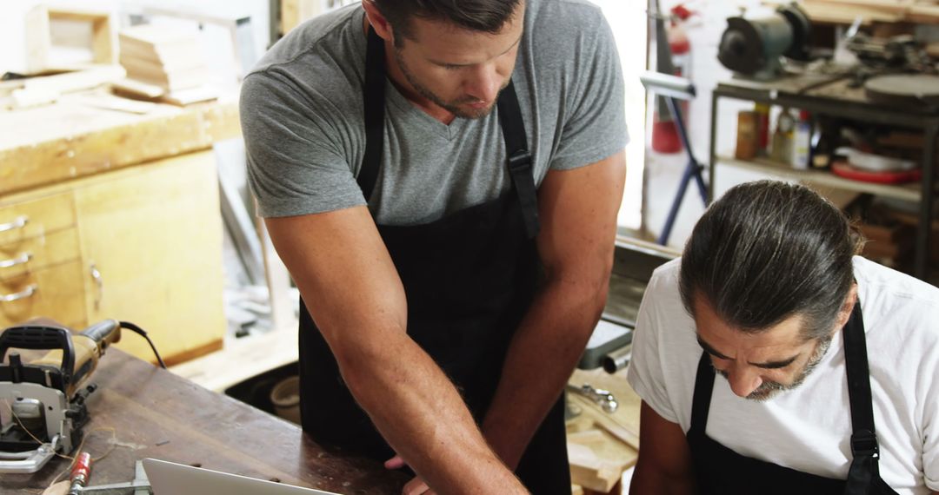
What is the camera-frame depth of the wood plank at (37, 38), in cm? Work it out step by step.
Edges: (37, 4), (37, 72)
Real size across the line of sight ≈ 24.2 cm
Apparent size = 72 - 4 = 68 px
Focal length ≈ 1040 px
Depth = focal length * real size / apparent size = 1040 * 24.2 / 68 = 370.1 cm
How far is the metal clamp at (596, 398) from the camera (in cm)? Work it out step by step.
Edges: (570, 383), (616, 410)
Real size across the line of sight ≈ 12.4 cm
Apparent size = sqrt((616 - 570)^2 + (410 - 383)^2) = 53 px
Depth = focal length * real size / apparent size = 1040 * 12.4 / 53 = 243.3 cm
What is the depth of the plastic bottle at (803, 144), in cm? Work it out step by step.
Edges: (805, 110), (799, 170)
Real size across the line of sight ≈ 23.7 cm
Apparent size = sqrt((805 - 799)^2 + (170 - 110)^2) = 60 px
Depth = focal length * real size / apparent size = 1040 * 23.7 / 60 = 410.8 cm
